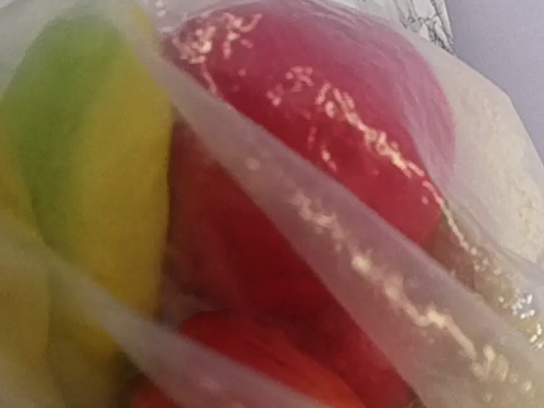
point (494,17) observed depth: 407 mm.
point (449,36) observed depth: 402 mm.
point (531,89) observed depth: 397 mm.
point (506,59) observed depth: 409 mm.
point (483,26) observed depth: 417 mm.
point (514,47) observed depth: 401 mm.
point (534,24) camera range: 381 mm.
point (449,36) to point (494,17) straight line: 72 mm.
